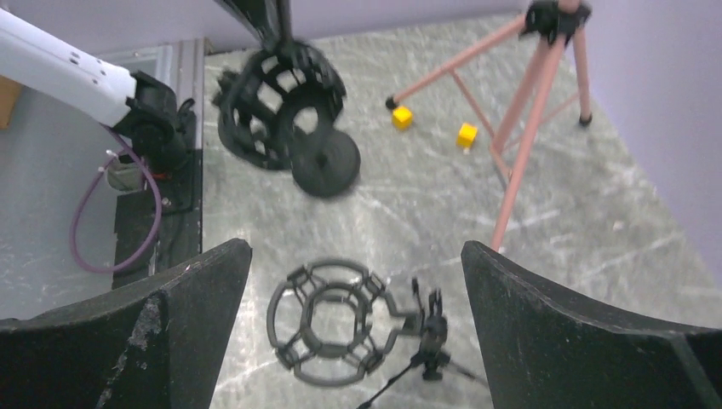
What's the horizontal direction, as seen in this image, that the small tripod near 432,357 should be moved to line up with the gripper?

left

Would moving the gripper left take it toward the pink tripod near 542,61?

no

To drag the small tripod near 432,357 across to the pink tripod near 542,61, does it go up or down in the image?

up

